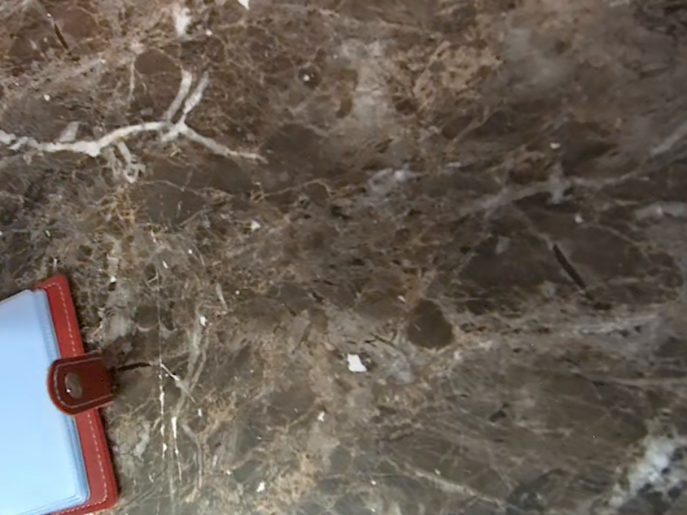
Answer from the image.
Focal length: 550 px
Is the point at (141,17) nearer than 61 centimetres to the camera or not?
Yes.
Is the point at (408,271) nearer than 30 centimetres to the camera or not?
Yes.
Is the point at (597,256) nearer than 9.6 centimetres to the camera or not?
No.
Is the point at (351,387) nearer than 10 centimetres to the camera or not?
No.
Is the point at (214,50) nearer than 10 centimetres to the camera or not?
No.
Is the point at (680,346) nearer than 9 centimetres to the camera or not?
No.
